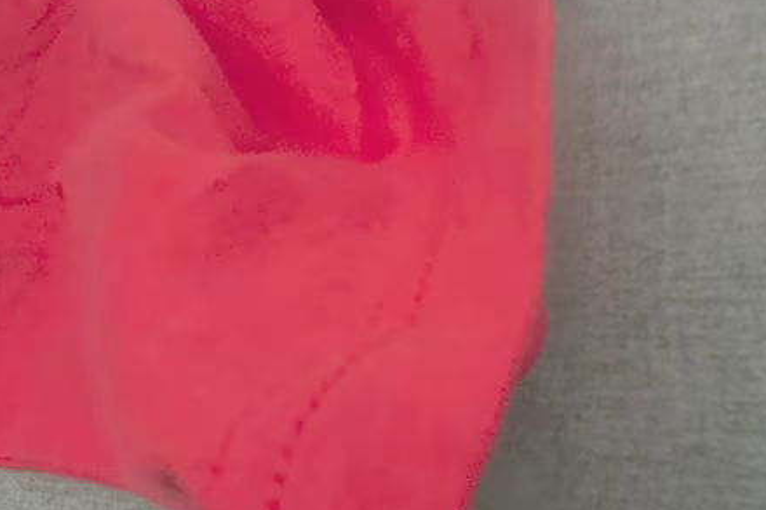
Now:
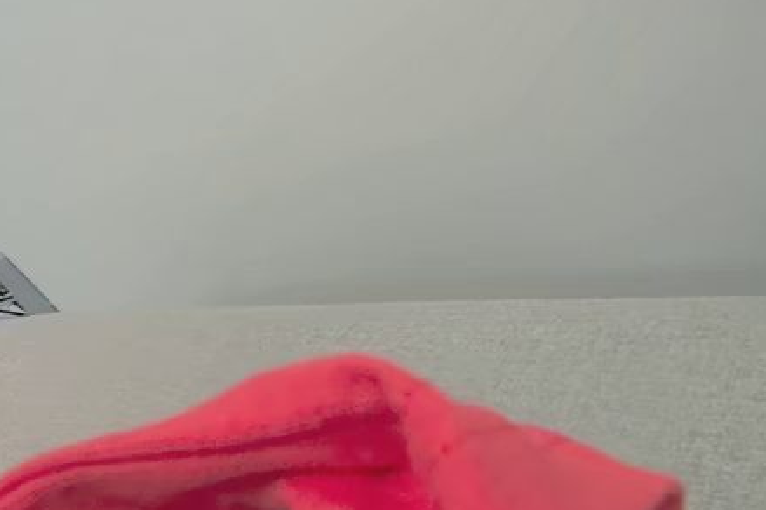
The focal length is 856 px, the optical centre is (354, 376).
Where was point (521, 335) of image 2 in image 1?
out of view
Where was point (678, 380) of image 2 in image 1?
out of view
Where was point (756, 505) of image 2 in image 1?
out of view
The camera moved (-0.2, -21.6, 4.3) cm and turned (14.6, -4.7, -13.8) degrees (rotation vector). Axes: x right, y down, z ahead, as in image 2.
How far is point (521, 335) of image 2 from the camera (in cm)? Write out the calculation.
In image 1: out of view, so can't triangulate
Depth ≈ 36.4 cm
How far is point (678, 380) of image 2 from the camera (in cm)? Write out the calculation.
In image 1: out of view, so can't triangulate
Depth ≈ 30.7 cm
